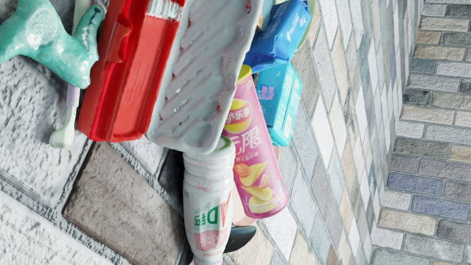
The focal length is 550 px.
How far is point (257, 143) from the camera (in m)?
0.72
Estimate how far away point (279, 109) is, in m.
0.83
